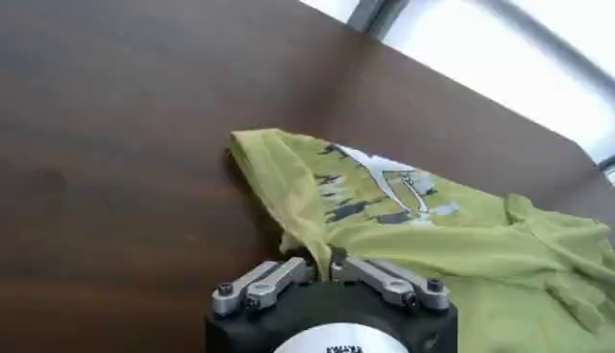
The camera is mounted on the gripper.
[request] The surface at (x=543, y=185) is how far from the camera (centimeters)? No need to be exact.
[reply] 52 cm
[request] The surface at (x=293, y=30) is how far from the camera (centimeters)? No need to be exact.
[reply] 43 cm
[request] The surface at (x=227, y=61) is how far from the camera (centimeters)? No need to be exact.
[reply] 32 cm
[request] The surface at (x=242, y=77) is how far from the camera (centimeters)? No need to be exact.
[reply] 32 cm
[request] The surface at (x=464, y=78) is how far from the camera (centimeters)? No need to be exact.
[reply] 87 cm
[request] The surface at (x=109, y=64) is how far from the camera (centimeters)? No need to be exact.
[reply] 25 cm
